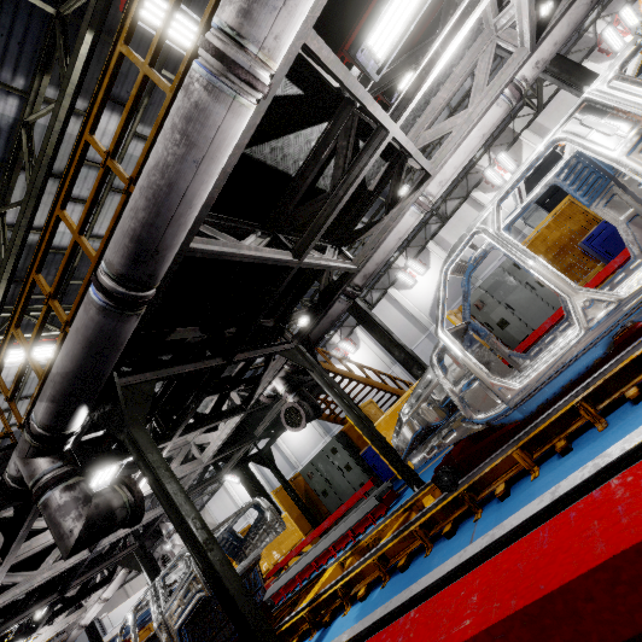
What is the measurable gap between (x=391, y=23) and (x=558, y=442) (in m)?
4.27

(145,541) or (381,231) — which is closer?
(381,231)

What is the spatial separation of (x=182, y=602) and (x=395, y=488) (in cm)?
599

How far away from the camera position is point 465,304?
193 inches

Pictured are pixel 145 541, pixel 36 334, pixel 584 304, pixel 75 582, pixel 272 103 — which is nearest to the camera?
pixel 584 304

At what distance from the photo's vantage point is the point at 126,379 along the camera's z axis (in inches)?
180

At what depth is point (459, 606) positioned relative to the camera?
0.97 meters

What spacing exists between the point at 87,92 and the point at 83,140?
13.8ft

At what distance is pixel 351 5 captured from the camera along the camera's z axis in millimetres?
3836

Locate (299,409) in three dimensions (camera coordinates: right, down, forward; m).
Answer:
(-0.42, 1.71, 7.50)

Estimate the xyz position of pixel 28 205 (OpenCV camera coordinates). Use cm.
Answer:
(-527, -208, 674)

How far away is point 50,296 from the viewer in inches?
187

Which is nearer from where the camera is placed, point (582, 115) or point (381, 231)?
point (582, 115)

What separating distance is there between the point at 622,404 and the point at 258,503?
559cm

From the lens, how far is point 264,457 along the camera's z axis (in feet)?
43.6

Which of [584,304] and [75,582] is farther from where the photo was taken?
[75,582]

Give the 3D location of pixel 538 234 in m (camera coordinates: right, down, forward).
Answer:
(5.75, -2.29, 10.36)

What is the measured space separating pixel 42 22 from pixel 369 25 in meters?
5.82

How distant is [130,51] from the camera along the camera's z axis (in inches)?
146

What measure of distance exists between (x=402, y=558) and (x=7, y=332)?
590 cm

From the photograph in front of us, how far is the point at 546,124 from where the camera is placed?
2218 cm

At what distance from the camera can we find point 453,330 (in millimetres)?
4254

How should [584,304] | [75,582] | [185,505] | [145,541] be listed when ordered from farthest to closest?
[145,541]
[75,582]
[185,505]
[584,304]
